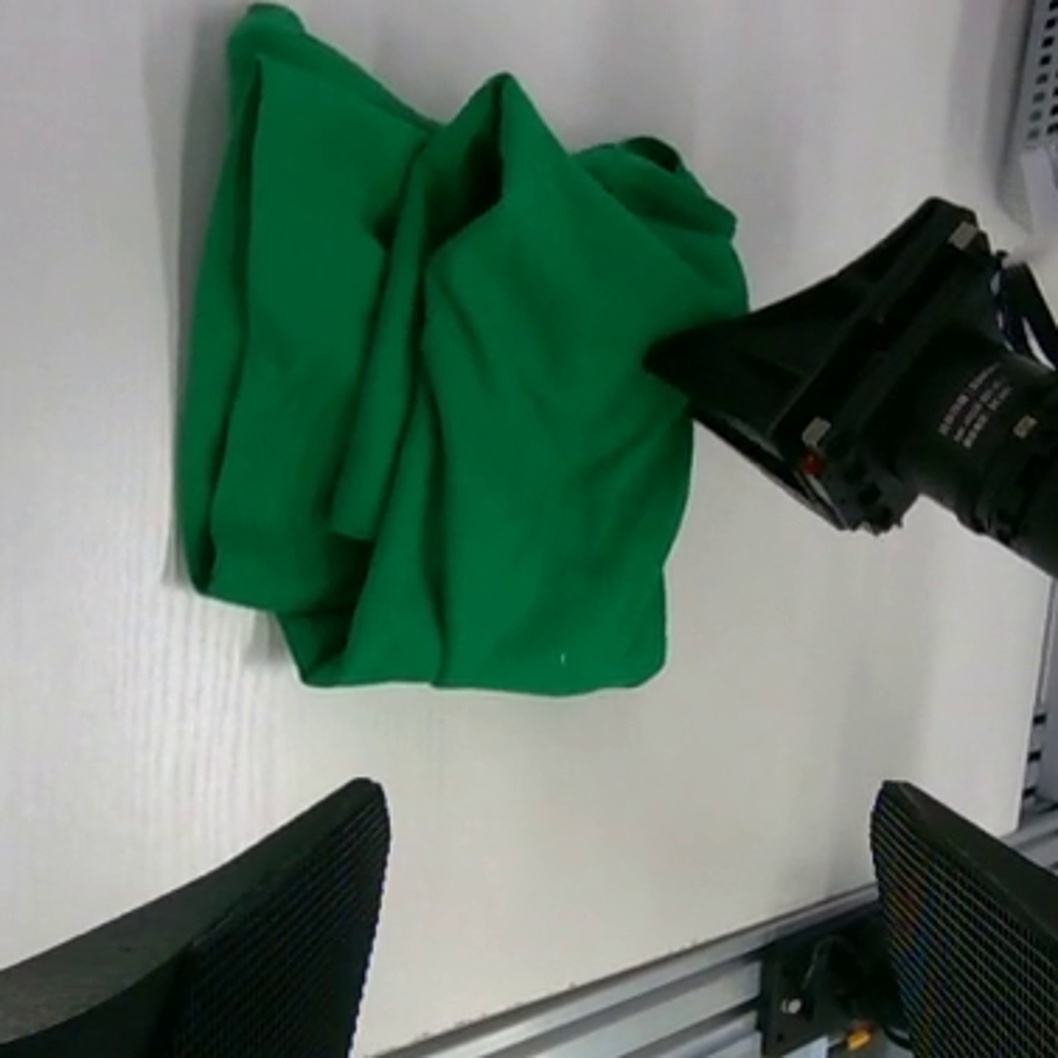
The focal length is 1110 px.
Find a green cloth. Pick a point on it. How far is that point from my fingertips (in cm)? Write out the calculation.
Where the fingertips would meet: at (626, 806), depth ≈ 14.9 cm
Green cloth: at (439, 456), depth ≈ 37.9 cm
Forward = object depth - fingertip depth = 37.9 - 14.9 = 23.0 cm
Right of the fingertips ≈ -7.0 cm
Down from the fingertips ≈ -9.2 cm
Distance = √(forward² + right² + down²) = √(23.0² + (-7.0)² + (-9.2)²) = 25.7 cm
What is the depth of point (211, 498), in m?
0.341
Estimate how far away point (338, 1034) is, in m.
0.124
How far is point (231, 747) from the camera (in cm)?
37.0
